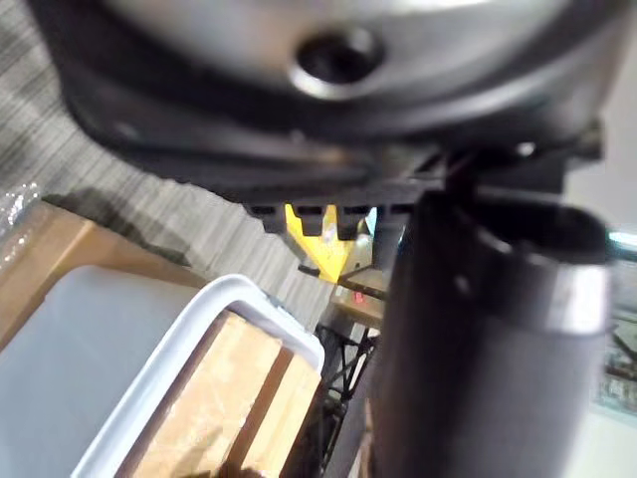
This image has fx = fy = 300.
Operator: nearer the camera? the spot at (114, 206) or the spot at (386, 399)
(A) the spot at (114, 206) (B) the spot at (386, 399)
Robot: (B) the spot at (386, 399)
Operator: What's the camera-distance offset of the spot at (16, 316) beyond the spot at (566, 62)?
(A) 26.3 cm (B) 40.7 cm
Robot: (B) 40.7 cm
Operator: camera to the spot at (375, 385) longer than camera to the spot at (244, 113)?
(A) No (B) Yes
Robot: (B) Yes
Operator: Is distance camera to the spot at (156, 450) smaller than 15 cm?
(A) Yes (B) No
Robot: (B) No
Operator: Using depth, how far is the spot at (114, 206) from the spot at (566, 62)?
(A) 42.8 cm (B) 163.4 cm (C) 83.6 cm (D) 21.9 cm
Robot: (C) 83.6 cm
